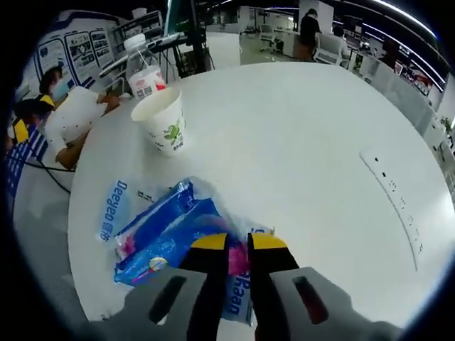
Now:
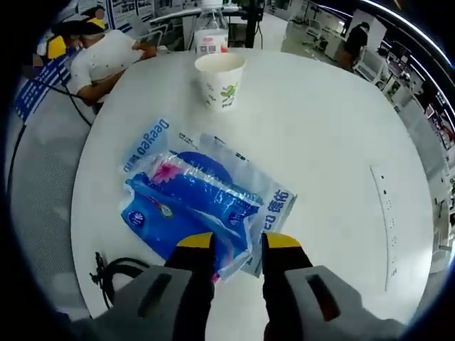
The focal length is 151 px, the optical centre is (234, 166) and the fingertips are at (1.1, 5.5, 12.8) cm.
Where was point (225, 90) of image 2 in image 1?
[168, 132]
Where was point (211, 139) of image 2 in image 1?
[167, 191]
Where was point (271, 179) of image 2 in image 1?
[242, 219]
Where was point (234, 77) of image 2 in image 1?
[174, 115]
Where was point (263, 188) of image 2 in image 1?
[234, 229]
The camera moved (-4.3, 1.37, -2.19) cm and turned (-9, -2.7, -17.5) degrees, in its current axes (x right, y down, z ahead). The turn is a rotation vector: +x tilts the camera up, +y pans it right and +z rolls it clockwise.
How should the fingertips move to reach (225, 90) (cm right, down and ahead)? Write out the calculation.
Match in image 1: (168, 132)
Lens distortion: too large to triangulate
Depth by eye ≈ 18.8 cm
Right of the camera ≈ -1.2 cm
Down from the camera ≈ -10.4 cm
From the fingertips = (right, down, depth) - fingertips = (-1.2, -10.4, 18.8) - (1.1, 5.5, 12.8) = (-2.3, -15.9, 6.0) cm
Between the fingers? no
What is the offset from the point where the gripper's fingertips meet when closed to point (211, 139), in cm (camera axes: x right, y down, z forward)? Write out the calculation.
Match in image 1: (167, 191)
Lens distortion: too large to triangulate
Depth by eye ≈ 19.1 cm
Right of the camera = (x - centre x) * depth / focal length = (211 - 234) * 19.1 / 151 = -2.9 cm
Down from the camera = (y - centre y) * depth / focal length = (139 - 166) * 19.1 / 151 = -3.4 cm
From the fingertips = (right, down, depth) - fingertips = (-2.9, -3.4, 19.1) - (1.1, 5.5, 12.8) = (-4.0, -8.9, 6.3) cm
Between the fingers? no
